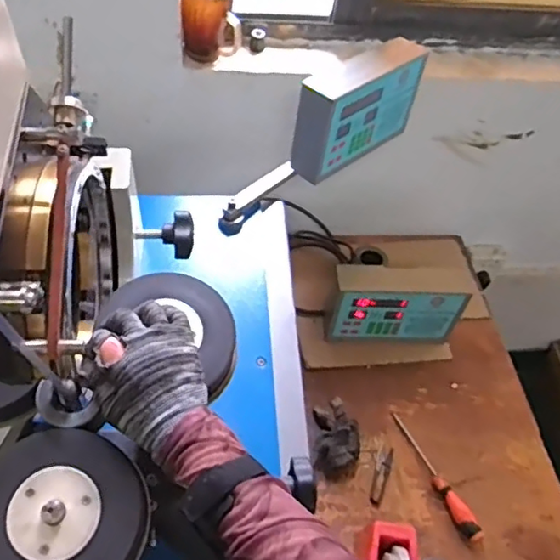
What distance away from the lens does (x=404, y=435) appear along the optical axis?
3.203 feet

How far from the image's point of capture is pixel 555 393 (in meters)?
1.639

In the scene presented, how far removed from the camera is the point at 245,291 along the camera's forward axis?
83.6 cm

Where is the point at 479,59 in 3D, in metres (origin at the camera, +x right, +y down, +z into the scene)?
(0.341, -0.377, 1.006)

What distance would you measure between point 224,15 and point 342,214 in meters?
0.457

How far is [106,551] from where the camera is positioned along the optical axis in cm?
44.6

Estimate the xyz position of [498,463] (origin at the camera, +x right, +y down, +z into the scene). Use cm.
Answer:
(34.9, 29.4, 95.6)

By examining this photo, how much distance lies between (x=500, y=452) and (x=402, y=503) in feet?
0.623

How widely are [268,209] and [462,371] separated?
0.459 m

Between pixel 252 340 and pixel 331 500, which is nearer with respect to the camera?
pixel 252 340

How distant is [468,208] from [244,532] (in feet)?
3.190

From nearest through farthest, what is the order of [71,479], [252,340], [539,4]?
[71,479] → [252,340] → [539,4]

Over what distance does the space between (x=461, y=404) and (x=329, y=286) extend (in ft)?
1.010

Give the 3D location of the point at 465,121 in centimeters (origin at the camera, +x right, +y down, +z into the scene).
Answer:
(32.7, -28.2, 104.1)

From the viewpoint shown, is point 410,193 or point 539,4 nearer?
point 539,4

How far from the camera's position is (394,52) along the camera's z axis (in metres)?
0.870

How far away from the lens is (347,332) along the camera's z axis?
1052mm

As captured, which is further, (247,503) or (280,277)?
(280,277)

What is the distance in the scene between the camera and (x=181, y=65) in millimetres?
899

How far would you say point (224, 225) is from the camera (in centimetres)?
88.8

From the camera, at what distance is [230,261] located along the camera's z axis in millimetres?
864

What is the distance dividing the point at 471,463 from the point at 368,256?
0.401 meters

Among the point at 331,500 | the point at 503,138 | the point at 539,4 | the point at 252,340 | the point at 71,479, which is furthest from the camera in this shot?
the point at 503,138
